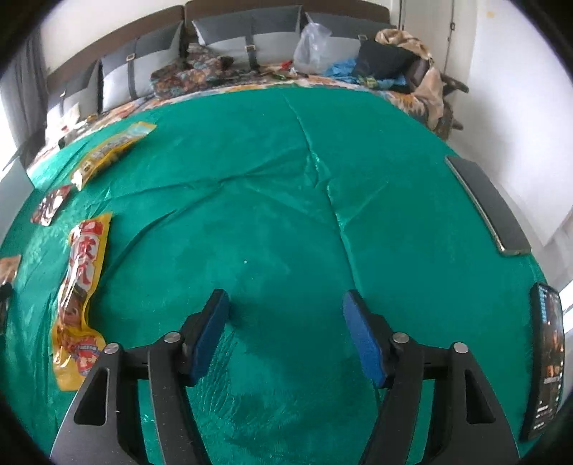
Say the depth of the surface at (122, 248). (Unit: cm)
Around 14.5 cm.

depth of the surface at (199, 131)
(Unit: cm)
Around 27.0 cm.

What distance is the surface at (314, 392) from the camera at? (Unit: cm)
Around 9.0 cm.

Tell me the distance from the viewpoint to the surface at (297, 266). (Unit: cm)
Around 13.7 cm.

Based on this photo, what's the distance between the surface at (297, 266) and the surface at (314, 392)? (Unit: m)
Around 0.076 m.

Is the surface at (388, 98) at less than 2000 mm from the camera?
Yes.

